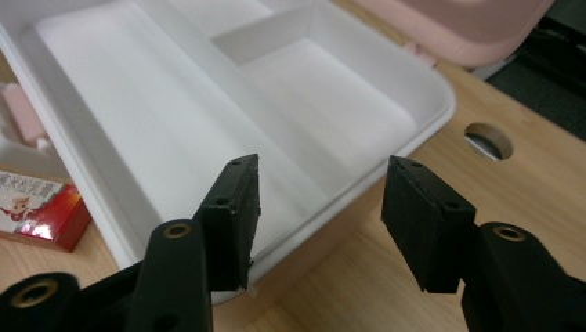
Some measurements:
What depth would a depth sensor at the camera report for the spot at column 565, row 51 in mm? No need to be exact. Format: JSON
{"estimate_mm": 1486}
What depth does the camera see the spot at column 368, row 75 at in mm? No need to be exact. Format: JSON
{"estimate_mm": 180}
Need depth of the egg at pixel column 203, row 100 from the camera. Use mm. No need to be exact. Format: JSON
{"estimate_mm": null}
